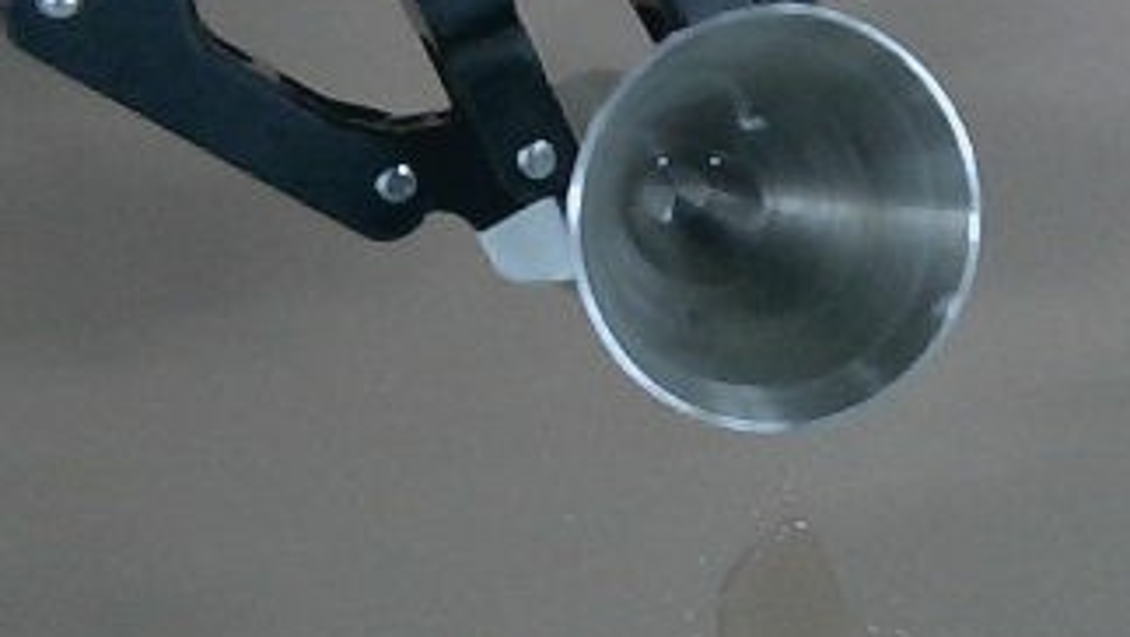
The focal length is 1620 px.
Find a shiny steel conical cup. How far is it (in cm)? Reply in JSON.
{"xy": [774, 194], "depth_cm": 21.4}
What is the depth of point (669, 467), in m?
0.371
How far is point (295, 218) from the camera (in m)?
0.388
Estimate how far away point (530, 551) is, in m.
0.360
